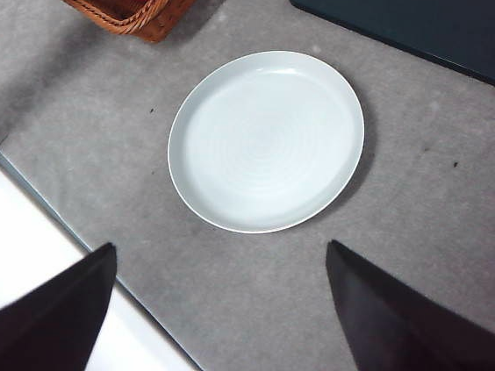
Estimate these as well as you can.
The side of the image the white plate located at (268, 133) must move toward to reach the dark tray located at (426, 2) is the right.
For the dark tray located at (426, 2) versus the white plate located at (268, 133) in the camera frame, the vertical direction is up.
